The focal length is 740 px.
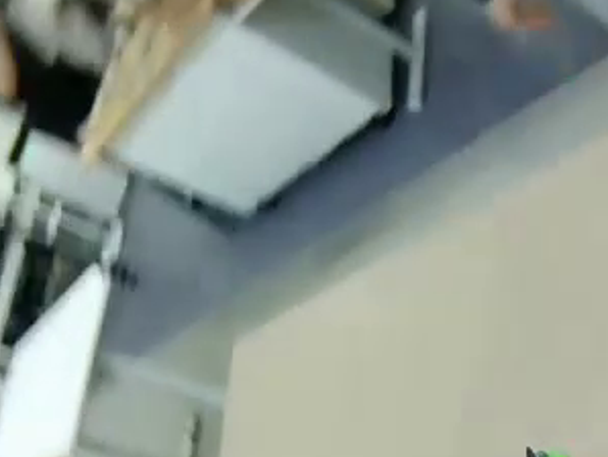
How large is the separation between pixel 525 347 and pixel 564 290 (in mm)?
67

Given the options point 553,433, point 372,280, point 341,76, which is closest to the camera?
point 553,433

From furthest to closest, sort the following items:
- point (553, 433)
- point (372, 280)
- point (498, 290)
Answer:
point (372, 280)
point (498, 290)
point (553, 433)

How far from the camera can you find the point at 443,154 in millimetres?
2089

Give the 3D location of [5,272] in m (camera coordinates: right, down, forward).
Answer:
(-1.337, 0.176, 3.137)

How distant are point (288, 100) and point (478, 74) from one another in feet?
1.91

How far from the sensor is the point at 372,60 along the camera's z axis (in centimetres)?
234.7

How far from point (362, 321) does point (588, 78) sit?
1136mm

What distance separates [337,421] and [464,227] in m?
0.28

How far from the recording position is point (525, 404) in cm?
66.1

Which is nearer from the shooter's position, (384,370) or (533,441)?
(533,441)

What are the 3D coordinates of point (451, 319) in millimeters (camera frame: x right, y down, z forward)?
(161, 97, 792)

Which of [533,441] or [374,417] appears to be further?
[374,417]

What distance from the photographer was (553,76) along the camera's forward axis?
1.84 m

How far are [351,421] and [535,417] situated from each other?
28.3 cm

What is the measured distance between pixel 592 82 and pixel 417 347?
117.6 cm

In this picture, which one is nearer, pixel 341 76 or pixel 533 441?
pixel 533 441

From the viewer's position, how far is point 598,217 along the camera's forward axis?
0.68m

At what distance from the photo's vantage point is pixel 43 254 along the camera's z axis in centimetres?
330.8

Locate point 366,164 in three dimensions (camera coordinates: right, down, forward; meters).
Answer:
(0.199, -0.208, 2.377)

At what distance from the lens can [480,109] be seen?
2.04 metres

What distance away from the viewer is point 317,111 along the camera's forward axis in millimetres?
2300

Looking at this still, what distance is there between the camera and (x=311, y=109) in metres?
2.29
